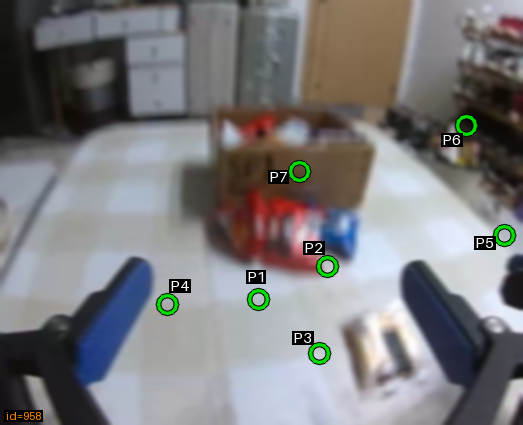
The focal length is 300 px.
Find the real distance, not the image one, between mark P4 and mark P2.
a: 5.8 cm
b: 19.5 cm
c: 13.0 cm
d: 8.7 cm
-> b
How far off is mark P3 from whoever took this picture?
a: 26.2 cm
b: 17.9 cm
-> a
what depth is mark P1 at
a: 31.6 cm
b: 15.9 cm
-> a
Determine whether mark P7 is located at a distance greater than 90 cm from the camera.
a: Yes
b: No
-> b
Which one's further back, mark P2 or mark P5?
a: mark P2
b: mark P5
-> b
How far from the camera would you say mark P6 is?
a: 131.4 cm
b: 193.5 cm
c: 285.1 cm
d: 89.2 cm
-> b
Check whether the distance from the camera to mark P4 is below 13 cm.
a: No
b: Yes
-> a
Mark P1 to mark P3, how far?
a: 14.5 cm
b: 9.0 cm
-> b
